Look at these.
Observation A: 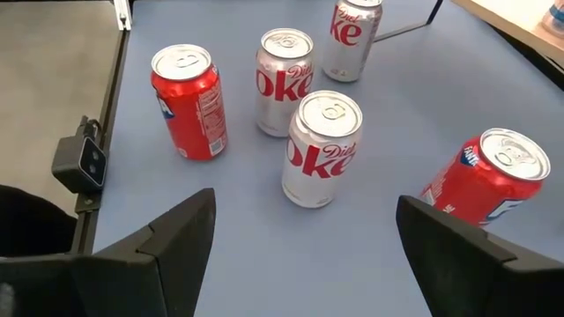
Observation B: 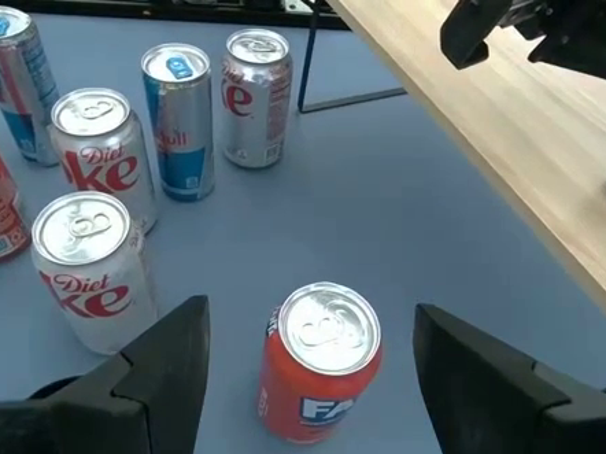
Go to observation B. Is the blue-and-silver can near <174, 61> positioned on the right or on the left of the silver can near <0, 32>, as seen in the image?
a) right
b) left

a) right

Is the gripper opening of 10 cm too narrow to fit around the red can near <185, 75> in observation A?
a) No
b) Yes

a) No

